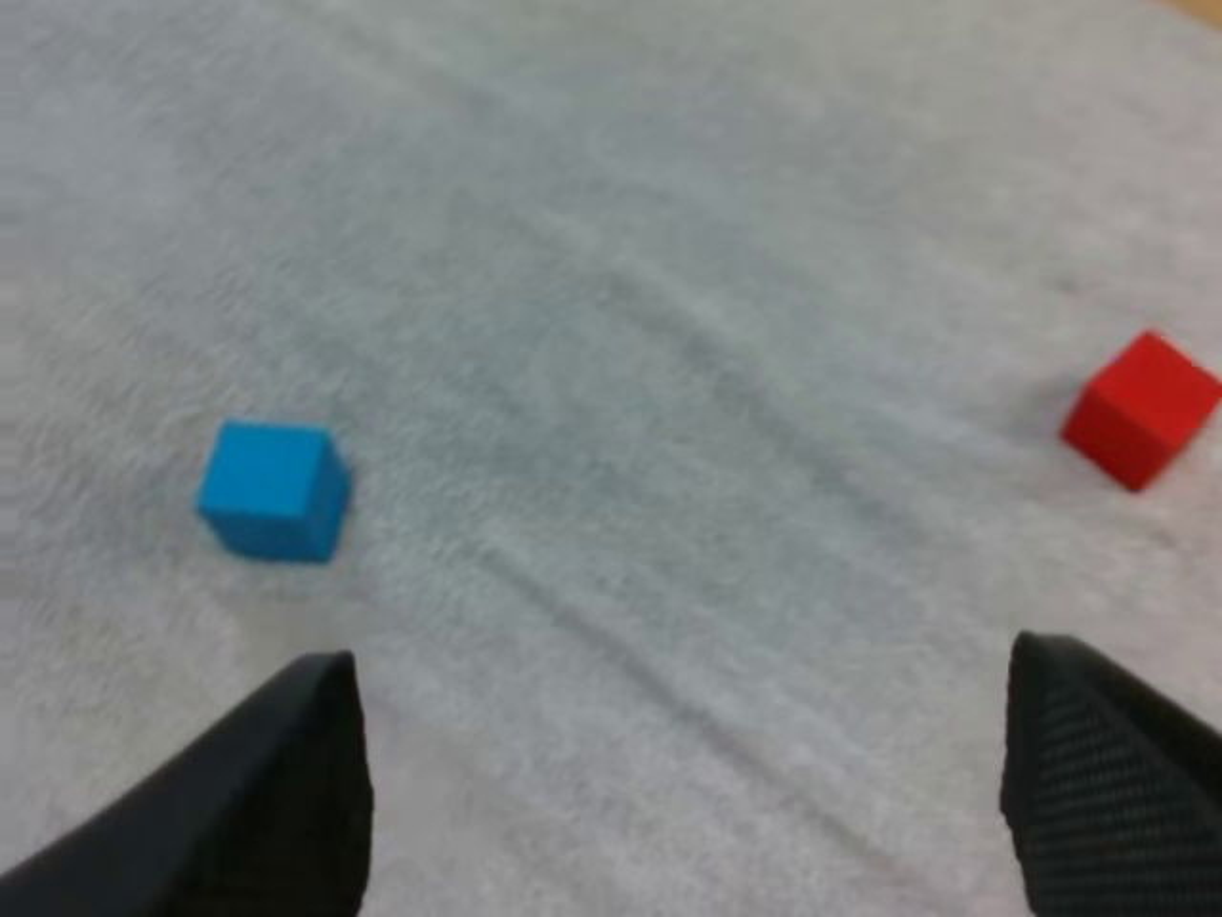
The range from the camera to the blue cube near (277,482) is 0.435 m.
Width-wise, the blue cube near (277,482) comes in at 0.058 m.
The range from the camera to the small red cube near (1142,409) is 0.444 m.
